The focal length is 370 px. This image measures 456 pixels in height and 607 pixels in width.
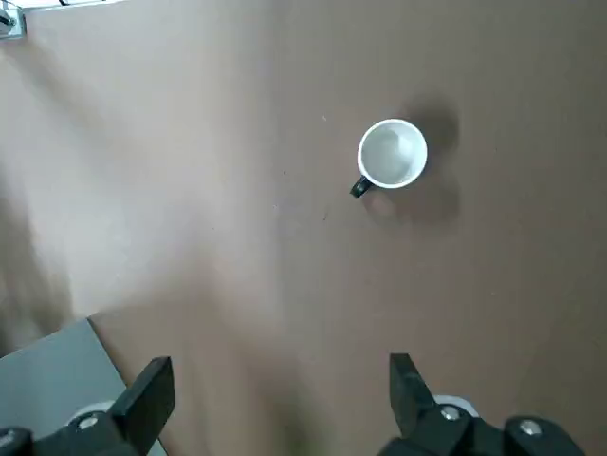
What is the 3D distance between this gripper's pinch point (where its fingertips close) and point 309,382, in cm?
53.7

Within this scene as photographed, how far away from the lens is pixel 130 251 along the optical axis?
2.116 ft

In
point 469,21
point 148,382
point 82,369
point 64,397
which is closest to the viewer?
point 148,382

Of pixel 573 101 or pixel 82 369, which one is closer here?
pixel 573 101

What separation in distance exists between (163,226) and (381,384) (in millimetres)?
468

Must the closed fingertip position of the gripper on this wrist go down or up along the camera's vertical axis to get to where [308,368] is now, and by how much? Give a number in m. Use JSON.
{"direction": "down", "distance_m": 0.189}

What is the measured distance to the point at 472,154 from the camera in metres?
0.581

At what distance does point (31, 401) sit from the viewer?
56.6 cm

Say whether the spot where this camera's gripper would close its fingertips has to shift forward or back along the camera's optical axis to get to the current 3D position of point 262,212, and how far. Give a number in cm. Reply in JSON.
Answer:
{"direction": "forward", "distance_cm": 46.4}

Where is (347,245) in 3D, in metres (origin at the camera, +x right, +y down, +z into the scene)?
(0.072, 0.027, 0.615)

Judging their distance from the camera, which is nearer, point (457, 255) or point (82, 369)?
point (457, 255)

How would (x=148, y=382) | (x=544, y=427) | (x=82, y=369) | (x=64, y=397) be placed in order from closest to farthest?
(x=544, y=427), (x=148, y=382), (x=64, y=397), (x=82, y=369)

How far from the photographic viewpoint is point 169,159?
621mm

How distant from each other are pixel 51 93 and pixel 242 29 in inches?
13.64

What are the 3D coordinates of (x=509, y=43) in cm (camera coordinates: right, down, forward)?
(31.4, -28.5, 55.8)

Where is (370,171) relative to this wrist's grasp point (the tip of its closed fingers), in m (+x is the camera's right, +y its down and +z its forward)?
(0.112, -0.146, 0.425)

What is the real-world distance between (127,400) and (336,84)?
0.565 m

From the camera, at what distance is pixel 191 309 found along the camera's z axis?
0.648m

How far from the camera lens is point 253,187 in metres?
0.616

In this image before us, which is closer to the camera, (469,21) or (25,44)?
(469,21)

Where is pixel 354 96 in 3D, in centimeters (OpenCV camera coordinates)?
(7.9, -21.3, 58.6)

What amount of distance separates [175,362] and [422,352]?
0.437 metres

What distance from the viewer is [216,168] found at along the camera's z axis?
61.7 centimetres

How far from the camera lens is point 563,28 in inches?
21.63

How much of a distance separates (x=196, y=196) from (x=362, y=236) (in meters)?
0.288

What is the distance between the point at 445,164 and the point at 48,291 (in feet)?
2.399

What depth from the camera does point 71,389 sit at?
616 millimetres
